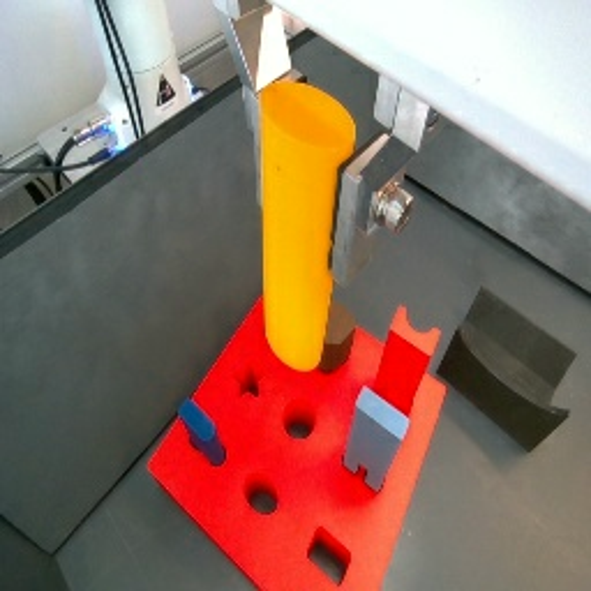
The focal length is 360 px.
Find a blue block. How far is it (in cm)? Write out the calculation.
Position in the image: (379, 430)
Opposite edges: (352, 431), (397, 451)
Size in pixels = √((397 - 352)² + (451 - 431)²) = 49 px
Physical size ≈ 3.8 cm
Distance = focal length × physical size / size in pixels = 360 × 3.8 / 49 = 27.9 cm
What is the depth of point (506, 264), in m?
0.54
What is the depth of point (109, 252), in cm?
39.3
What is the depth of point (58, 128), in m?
0.71
